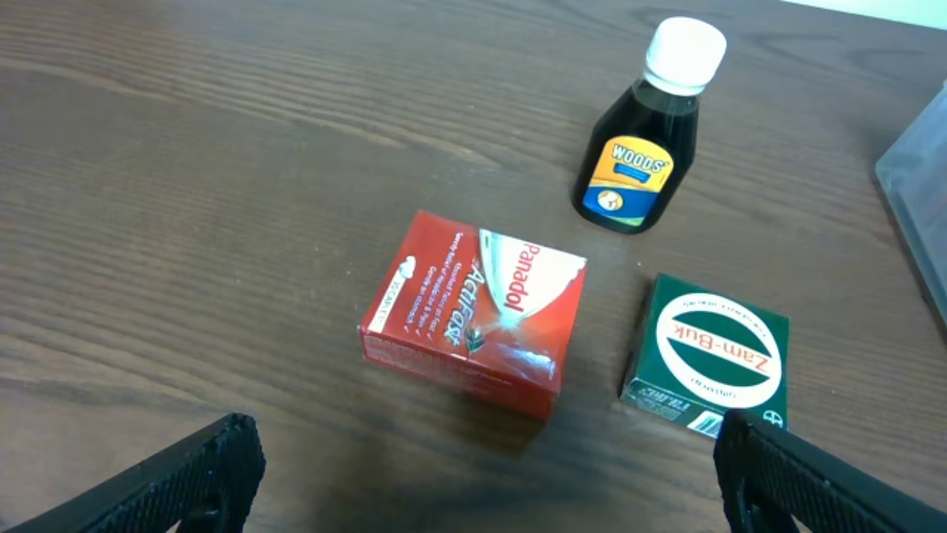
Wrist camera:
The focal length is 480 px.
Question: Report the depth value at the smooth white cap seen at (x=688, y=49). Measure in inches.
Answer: Maybe 8.0 inches.

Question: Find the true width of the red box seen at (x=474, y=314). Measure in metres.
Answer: It measures about 0.083 metres.

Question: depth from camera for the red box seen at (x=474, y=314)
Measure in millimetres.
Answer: Roughly 206 millimetres.

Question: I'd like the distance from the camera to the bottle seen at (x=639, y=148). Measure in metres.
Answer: 0.236 metres, roughly.

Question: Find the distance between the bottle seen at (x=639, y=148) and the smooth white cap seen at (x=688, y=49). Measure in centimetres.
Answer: The distance is about 4.9 centimetres.

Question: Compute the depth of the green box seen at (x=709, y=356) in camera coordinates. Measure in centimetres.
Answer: Estimated at 21.0 centimetres.

